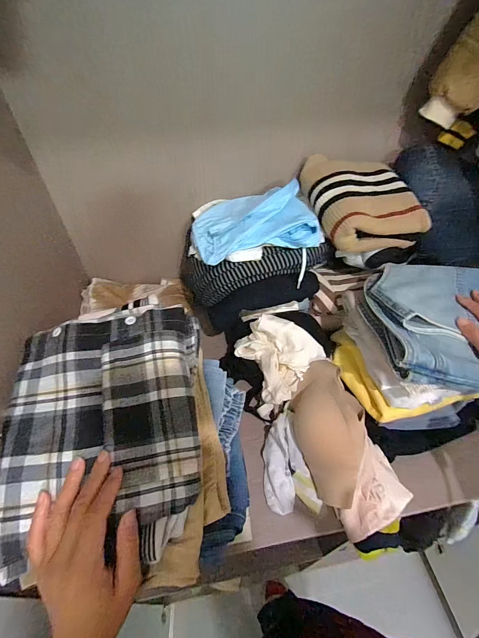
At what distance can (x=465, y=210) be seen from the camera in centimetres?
52.2

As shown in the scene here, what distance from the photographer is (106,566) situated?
0.253 meters

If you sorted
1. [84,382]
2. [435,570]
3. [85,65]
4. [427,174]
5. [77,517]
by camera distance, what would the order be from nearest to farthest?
[77,517] → [84,382] → [85,65] → [427,174] → [435,570]

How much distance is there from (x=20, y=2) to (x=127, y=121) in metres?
0.170

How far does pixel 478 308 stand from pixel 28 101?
2.400ft

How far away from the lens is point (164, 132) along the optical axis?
53.7 cm

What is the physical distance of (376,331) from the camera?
447 millimetres

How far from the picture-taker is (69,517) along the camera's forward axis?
0.265 metres

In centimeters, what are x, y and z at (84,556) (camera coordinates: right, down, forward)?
(-12.7, 19.5, 24.9)

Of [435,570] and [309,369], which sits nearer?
[309,369]

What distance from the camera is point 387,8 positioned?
0.477m

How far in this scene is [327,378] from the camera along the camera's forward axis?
48.0 centimetres

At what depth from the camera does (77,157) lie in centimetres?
52.9

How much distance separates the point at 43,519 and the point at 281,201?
1.715 ft

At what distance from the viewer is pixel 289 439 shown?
487 millimetres

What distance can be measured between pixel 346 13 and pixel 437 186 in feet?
1.029

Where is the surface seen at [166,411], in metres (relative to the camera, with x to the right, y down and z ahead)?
(-0.080, 0.100, 0.330)

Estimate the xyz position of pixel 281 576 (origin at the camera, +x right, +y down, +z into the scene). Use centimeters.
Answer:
(14.6, 89.0, 104.6)

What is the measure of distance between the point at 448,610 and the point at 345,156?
4.716 feet

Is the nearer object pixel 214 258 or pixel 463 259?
pixel 214 258

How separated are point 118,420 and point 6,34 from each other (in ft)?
1.671

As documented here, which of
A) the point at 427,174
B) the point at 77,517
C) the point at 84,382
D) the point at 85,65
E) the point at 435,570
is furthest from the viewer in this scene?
the point at 435,570

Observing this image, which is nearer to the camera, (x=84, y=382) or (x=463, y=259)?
(x=84, y=382)
